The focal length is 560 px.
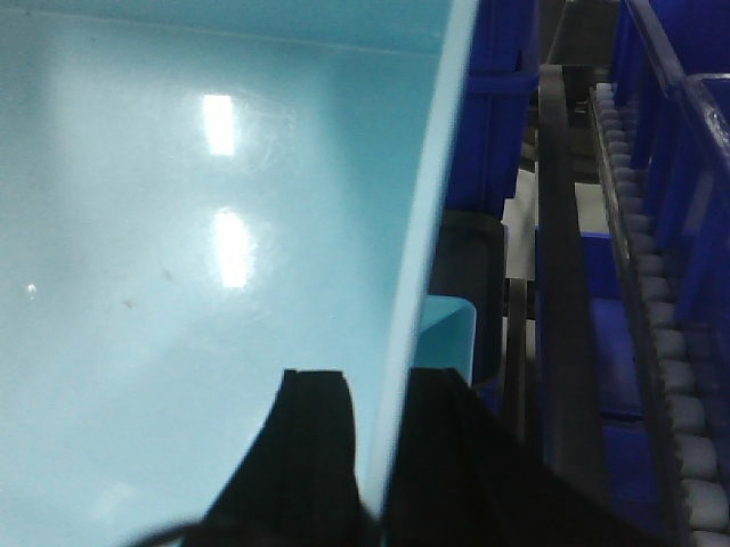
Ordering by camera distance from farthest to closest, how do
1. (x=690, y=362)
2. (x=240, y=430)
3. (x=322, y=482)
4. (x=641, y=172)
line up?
(x=641, y=172) → (x=690, y=362) → (x=240, y=430) → (x=322, y=482)

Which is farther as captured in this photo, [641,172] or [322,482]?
[641,172]

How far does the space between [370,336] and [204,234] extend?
0.230 feet

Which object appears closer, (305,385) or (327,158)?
(305,385)

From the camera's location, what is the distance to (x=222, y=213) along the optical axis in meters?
0.203

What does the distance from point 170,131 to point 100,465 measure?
118 millimetres

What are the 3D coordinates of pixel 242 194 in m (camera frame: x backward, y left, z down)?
(-0.204, 0.044, -0.022)

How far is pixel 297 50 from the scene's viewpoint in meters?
0.221

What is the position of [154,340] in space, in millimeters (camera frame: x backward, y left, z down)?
(-192, 71, 29)

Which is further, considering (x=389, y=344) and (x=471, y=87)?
(x=471, y=87)

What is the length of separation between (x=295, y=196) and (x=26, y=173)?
0.105 metres

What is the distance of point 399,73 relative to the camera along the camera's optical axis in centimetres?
21.8

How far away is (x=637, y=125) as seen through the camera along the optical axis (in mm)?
675

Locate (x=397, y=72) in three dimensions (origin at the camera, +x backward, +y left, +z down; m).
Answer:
(-0.218, -0.013, -0.070)

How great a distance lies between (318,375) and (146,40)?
6.95 inches

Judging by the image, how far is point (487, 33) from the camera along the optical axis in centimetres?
52.7

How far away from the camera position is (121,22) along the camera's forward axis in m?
0.228

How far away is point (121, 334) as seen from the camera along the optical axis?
0.196m

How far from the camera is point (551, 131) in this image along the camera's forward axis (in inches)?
28.98

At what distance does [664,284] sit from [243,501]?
1.827 feet

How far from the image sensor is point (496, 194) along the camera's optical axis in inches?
23.96

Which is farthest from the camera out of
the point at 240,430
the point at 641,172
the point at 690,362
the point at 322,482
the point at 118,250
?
the point at 641,172

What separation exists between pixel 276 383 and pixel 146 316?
0.053 metres
